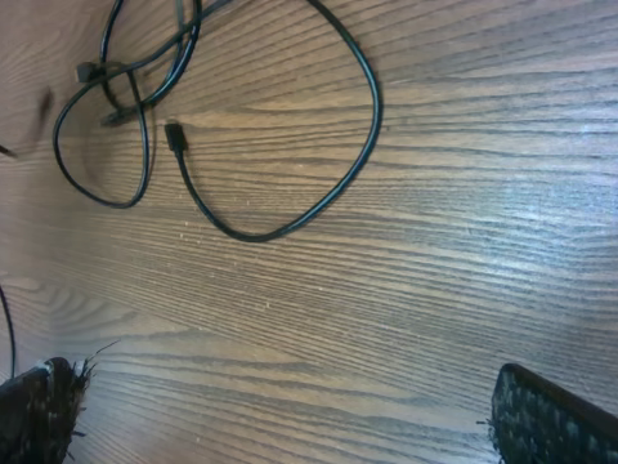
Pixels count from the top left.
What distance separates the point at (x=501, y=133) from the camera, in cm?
19.9 centimeters.

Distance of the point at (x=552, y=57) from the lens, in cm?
18.8 centimeters from the camera.

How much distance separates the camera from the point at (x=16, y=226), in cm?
Roughly 49.8 centimeters.

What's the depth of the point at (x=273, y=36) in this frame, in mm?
It's 276 millimeters away.

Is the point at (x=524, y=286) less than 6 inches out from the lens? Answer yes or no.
No

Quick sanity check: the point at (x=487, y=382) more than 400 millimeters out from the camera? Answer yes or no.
No

